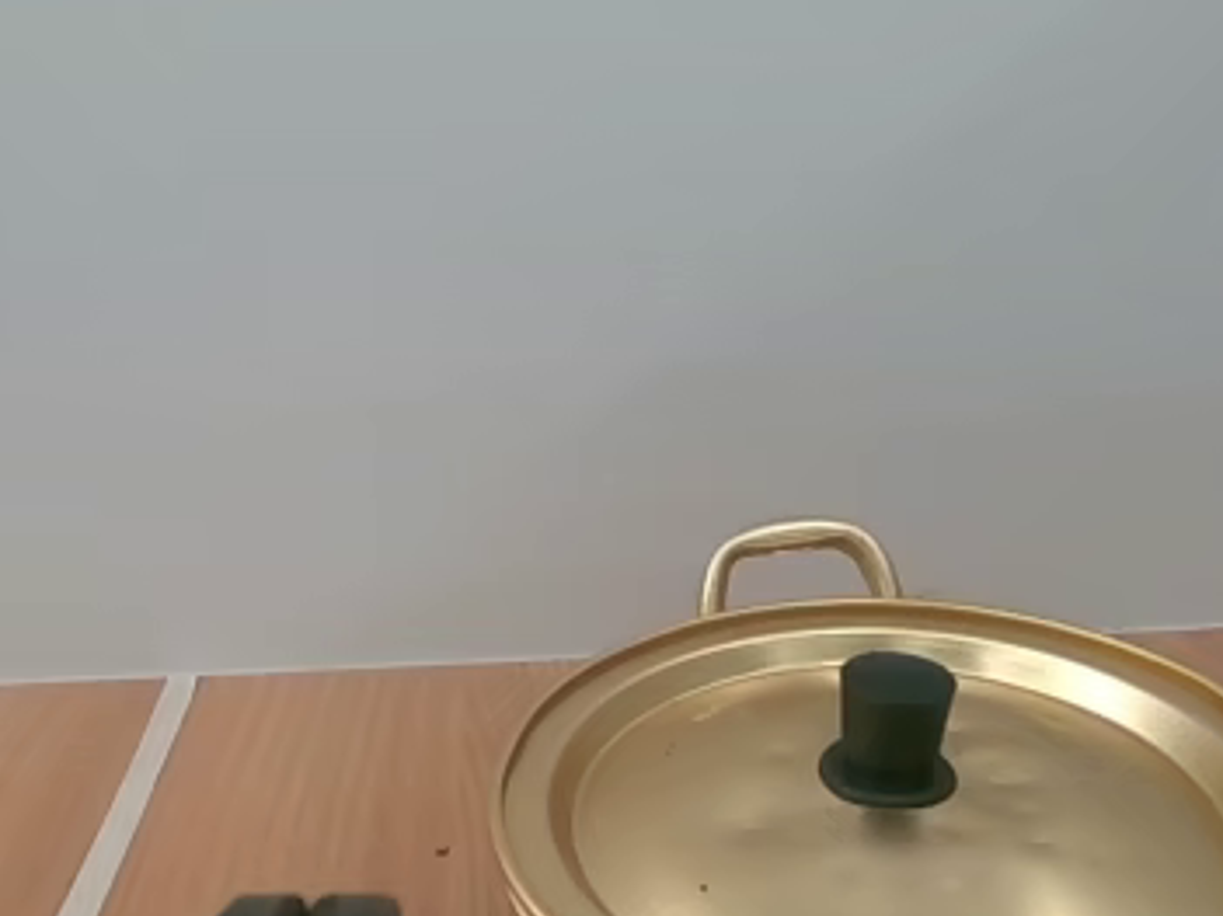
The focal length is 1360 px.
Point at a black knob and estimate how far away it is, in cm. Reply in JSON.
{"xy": [886, 761], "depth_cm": 27.2}
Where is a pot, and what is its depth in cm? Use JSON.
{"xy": [939, 907], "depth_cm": 24.7}
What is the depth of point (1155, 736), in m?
0.301
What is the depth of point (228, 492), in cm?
48.4
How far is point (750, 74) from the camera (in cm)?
41.0
